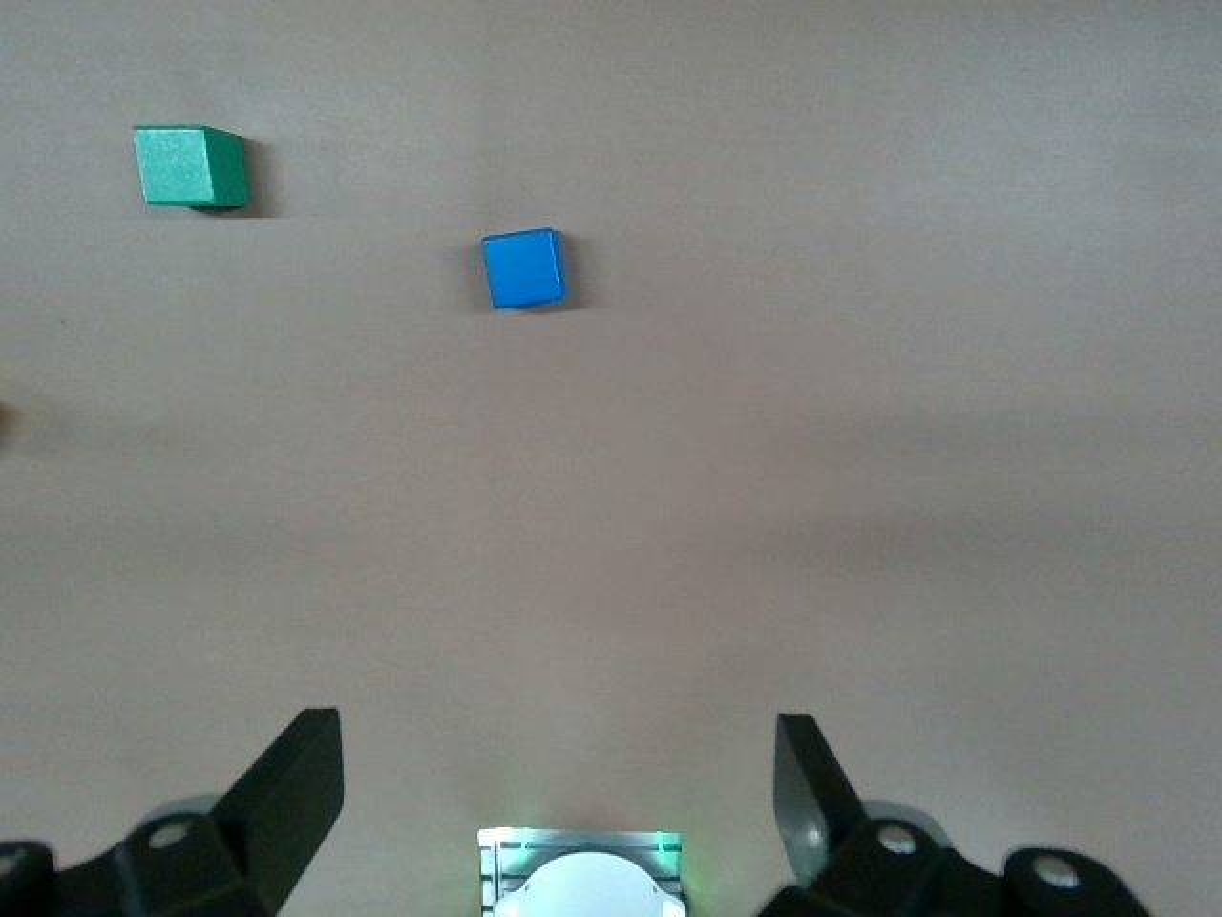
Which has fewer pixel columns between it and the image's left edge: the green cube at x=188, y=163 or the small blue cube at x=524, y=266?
the green cube
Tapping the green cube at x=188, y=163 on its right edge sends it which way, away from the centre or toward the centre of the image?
away from the centre
